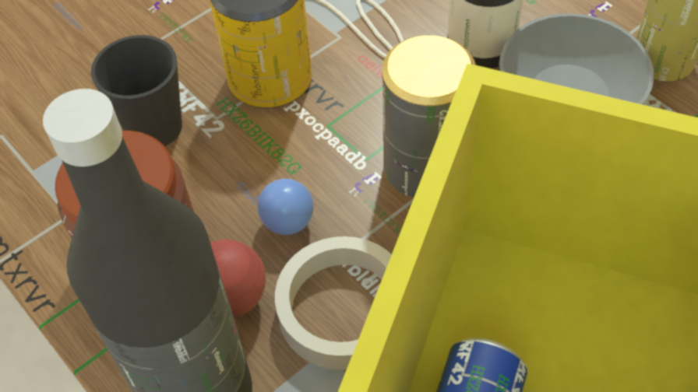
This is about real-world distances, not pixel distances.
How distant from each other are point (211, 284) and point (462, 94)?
19.3cm

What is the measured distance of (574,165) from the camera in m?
0.605

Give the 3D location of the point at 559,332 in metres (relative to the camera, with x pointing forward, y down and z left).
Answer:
(0.658, 0.097, -0.150)

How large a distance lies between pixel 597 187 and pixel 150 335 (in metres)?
0.307

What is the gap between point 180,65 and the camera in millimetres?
824

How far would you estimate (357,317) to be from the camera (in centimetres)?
67.4

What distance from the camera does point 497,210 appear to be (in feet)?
2.216

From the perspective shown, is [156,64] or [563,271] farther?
[156,64]

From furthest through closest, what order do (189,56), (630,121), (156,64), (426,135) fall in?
(189,56)
(156,64)
(426,135)
(630,121)

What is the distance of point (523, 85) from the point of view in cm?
57.1

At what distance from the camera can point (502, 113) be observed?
1.934 ft

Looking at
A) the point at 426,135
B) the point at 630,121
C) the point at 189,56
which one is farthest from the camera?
the point at 189,56

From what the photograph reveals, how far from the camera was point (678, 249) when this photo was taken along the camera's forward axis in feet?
2.091

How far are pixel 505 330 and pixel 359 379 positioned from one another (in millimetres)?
223

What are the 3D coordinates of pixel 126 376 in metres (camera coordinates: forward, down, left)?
(0.555, 0.108, 0.133)

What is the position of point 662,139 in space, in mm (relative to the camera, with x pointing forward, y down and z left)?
(557, -34, -189)

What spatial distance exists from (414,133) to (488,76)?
3.87 inches

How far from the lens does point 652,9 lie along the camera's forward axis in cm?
74.3

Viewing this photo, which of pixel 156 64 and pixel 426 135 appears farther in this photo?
pixel 156 64

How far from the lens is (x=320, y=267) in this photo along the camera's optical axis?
27.40 inches

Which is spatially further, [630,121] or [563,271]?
[563,271]

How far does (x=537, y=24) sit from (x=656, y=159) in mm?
251

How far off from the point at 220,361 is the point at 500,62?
35.6 cm
